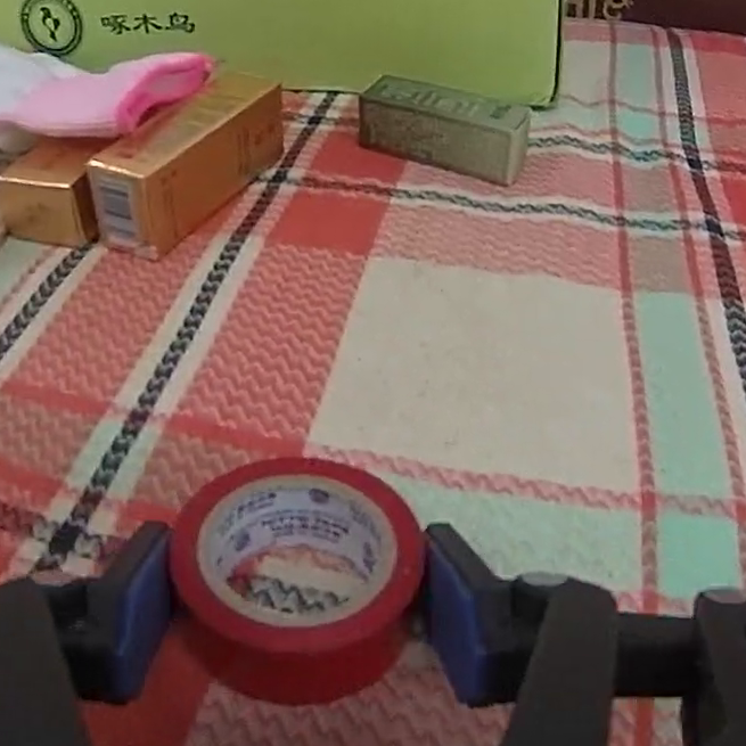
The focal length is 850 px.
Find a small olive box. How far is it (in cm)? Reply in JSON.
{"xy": [414, 121], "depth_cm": 29.9}
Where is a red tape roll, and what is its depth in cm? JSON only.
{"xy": [312, 634], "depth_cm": 12.3}
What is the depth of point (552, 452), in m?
0.189
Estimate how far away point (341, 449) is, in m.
0.194
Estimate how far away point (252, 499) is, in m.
0.145
